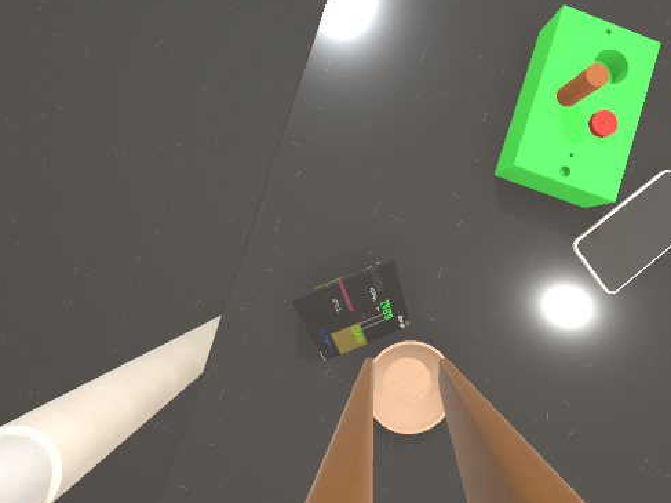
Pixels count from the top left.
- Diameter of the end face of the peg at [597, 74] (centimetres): 2.2
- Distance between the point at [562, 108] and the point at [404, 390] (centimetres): 33.4
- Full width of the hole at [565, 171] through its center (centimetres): 1.2
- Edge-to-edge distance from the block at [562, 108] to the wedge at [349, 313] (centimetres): 15.5
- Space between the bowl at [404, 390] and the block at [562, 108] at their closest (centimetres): 19.8
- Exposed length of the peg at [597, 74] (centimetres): 5.6
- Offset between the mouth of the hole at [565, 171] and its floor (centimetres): 1.3
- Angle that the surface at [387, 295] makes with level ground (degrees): 48
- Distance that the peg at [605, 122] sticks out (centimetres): 0.8
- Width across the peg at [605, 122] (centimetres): 2.7
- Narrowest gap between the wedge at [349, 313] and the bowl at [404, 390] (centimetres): 2.0
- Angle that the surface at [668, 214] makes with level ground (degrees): 0
